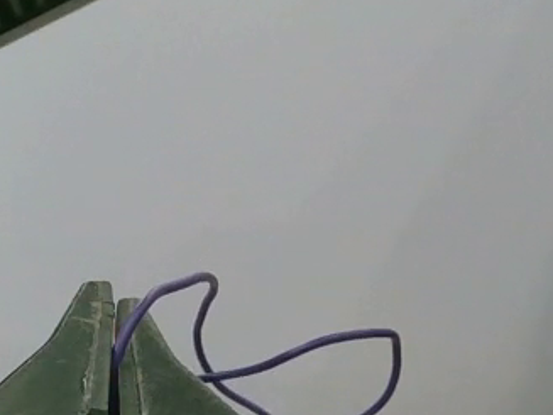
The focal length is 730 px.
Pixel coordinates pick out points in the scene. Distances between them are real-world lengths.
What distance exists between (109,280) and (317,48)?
0.285 meters

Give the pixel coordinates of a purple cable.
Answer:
(313,344)

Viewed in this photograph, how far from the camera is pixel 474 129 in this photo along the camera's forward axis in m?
0.730

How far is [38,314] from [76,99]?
0.196 metres

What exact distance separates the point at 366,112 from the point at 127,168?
22.6 cm

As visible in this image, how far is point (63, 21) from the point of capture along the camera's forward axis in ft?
2.082

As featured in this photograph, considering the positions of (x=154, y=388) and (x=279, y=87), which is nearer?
(x=154, y=388)

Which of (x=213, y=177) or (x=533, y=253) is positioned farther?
(x=533, y=253)

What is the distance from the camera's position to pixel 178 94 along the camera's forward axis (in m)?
0.660

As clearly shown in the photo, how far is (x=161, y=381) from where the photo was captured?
0.310ft

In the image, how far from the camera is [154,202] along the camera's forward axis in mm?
654

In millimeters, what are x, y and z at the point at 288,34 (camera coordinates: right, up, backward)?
(7, 158, -687)

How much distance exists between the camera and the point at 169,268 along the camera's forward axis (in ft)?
2.155

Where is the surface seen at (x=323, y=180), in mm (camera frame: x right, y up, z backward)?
(39, 25, -693)

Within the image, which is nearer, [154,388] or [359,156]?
[154,388]

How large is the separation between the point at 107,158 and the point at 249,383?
0.242 m

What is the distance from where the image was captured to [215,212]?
668 mm

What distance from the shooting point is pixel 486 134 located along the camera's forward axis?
73.2 centimetres
